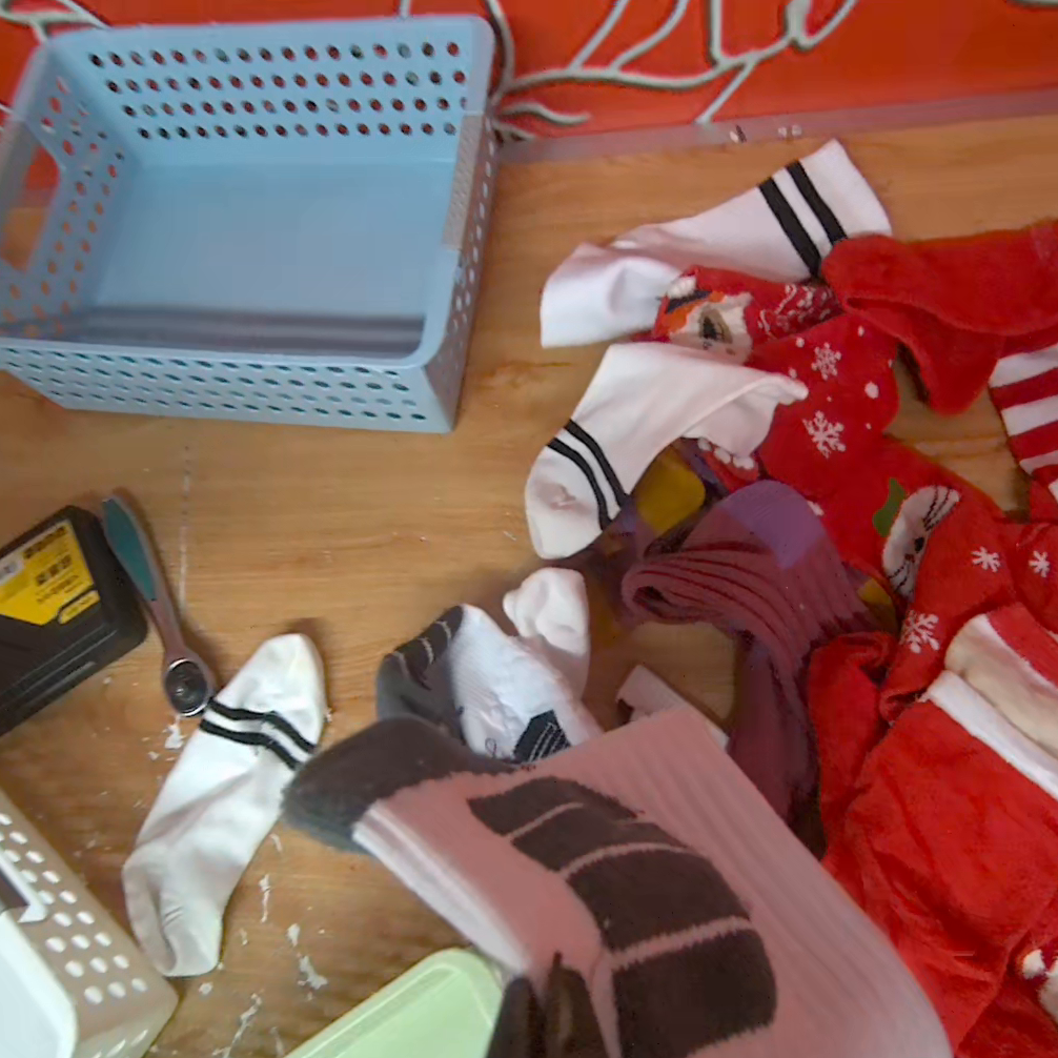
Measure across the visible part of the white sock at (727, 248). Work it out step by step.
Real size ≈ 21.8 cm
Edge pixels: (540, 326), (870, 190)
Apparent size = √((870 − 540)² + (326 − 190)²) = 357 px
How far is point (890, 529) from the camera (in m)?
0.362
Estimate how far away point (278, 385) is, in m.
0.389
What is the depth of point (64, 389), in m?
0.439
